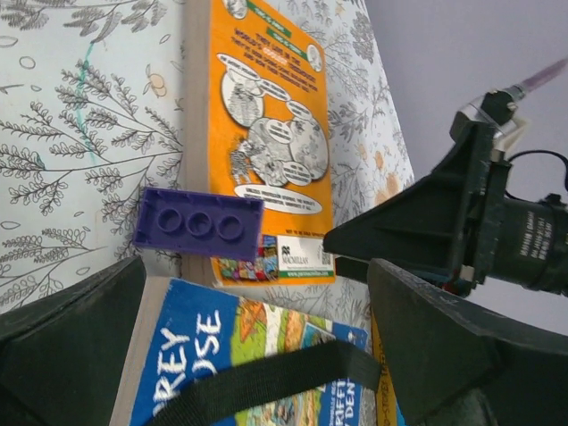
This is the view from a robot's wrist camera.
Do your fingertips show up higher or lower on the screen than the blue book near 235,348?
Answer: higher
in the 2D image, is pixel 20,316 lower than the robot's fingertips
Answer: yes
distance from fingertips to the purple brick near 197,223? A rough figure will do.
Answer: 0.06 metres
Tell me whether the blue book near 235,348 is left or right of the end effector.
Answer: left
